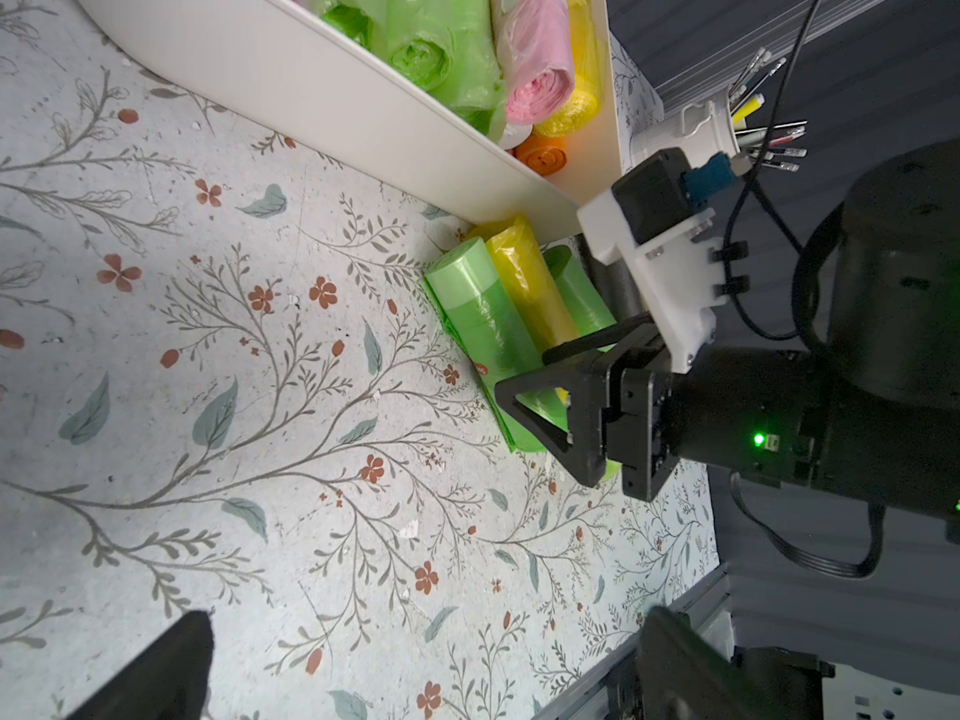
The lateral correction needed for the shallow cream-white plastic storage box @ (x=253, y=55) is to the left.
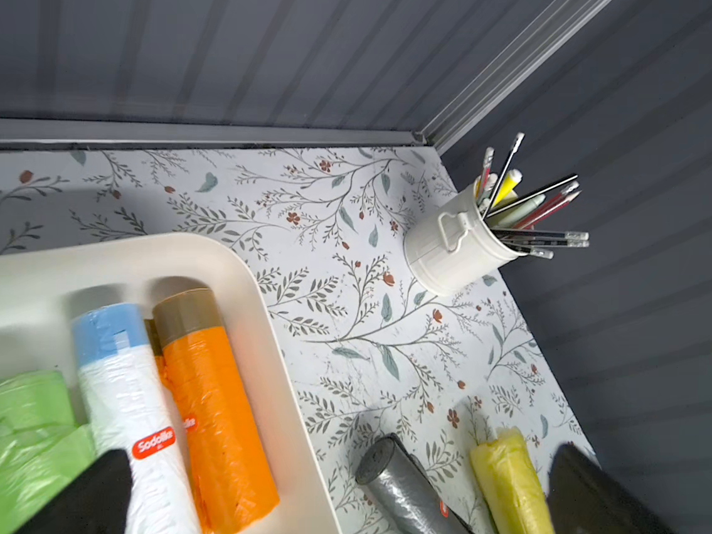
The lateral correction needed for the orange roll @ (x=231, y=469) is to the left.
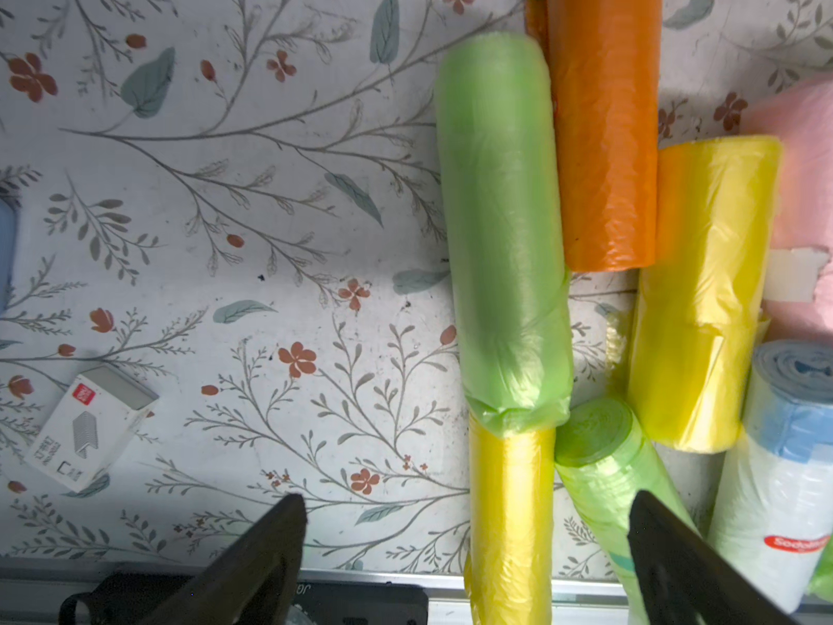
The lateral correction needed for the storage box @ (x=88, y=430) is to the left.
